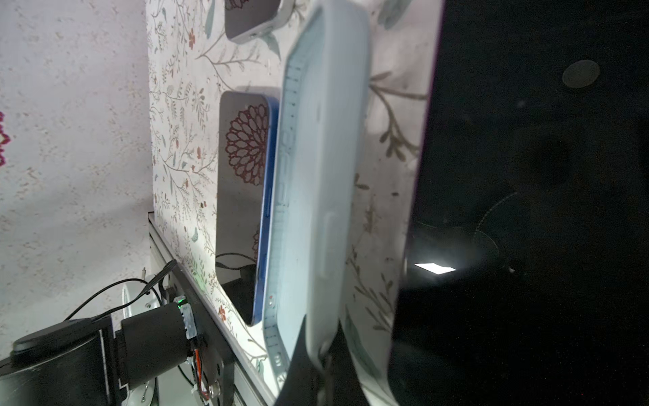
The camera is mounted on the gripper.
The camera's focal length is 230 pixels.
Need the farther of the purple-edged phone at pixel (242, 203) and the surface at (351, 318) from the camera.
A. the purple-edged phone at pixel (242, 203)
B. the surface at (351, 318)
A. the purple-edged phone at pixel (242, 203)
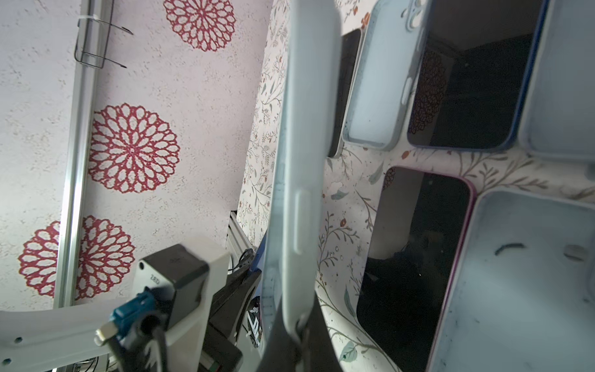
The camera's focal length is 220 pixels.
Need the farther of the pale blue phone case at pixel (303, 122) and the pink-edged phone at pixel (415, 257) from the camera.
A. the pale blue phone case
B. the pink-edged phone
B. the pink-edged phone
